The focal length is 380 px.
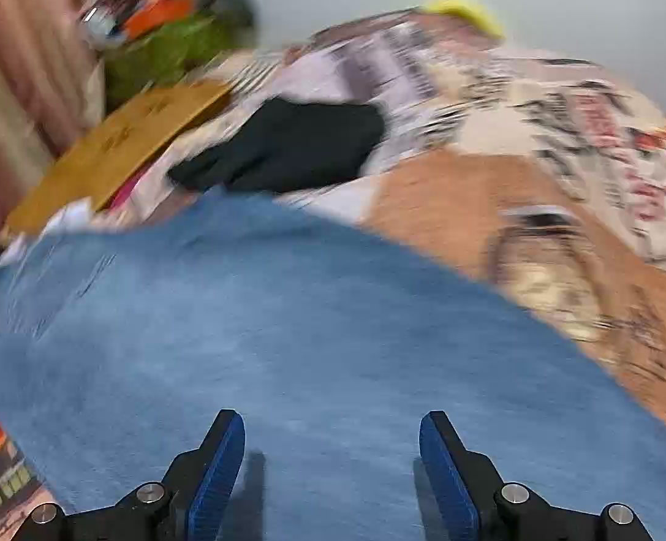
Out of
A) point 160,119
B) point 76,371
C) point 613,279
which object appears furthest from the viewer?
point 160,119

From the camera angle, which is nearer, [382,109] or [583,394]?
[583,394]

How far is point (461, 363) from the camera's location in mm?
161

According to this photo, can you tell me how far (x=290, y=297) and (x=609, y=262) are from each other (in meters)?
0.26

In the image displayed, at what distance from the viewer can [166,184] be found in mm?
446

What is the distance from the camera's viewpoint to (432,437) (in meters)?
0.10

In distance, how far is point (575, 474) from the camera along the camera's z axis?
0.12 meters

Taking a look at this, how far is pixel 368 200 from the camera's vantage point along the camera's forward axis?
273 mm

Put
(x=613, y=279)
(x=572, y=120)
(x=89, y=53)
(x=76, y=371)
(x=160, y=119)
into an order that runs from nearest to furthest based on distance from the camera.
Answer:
(x=76, y=371), (x=613, y=279), (x=572, y=120), (x=160, y=119), (x=89, y=53)

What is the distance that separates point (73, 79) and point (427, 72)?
1.53m

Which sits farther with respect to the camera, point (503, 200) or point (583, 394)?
point (503, 200)

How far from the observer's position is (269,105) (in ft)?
1.76

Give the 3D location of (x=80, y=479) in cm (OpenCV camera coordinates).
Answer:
(-11.0, 8.5, 11.7)

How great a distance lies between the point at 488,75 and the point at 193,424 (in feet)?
2.00

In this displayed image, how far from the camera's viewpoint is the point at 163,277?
234 mm

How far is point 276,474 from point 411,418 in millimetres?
61

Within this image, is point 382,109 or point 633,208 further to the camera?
point 382,109

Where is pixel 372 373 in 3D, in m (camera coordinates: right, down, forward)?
(0.018, 0.046, 0.164)

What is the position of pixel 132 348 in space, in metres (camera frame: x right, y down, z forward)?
(-0.107, 0.039, 0.179)

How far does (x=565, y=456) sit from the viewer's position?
12.7cm

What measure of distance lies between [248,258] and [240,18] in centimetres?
166.7

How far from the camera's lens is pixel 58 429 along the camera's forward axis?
0.14 metres

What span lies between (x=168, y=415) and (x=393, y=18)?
78.0 centimetres
